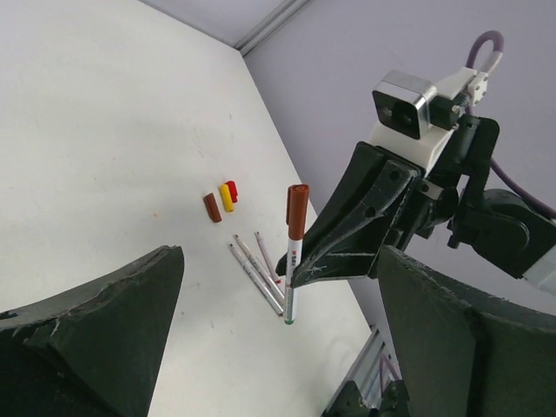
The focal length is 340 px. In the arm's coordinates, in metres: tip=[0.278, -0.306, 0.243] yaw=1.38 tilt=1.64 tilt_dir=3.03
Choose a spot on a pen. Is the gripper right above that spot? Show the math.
Pen: at (298, 193)
Where the gripper would land: (47, 370)
Error right in the image ≈ 0.024 m
Error up in the image ≈ 0.066 m
Image right, in the arm's axes = (cos(yaw), sin(yaw)) = (cos(1.38), sin(1.38)) = (0.190, 0.982)
Image up, in the arm's axes = (-sin(yaw), cos(yaw)) = (-0.982, 0.190)
Move = error right * image right + error up * image up = 0.024 * (0.190, 0.982) + 0.066 * (-0.982, 0.190) = (-0.060, 0.036) m
New position = tip + move = (0.278, -0.306) + (-0.060, 0.036) = (0.218, -0.270) m
Distance to move = sqrt((-0.060)^2 + 0.036^2) = 0.070 m
Lined up (within 0.02 m)? 0.070 >= 0.02, so no
